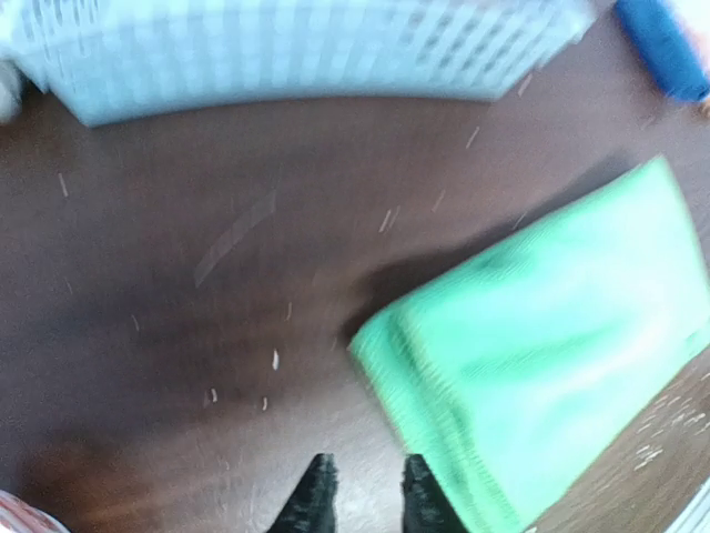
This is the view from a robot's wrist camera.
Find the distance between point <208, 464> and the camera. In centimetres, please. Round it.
15 centimetres

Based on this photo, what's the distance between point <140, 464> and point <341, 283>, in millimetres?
137 millimetres

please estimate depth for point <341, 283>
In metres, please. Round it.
0.18 metres

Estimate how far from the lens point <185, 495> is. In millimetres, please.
147 millimetres

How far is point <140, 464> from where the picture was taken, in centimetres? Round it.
14 centimetres

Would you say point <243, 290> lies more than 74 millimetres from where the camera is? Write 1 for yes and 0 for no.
1

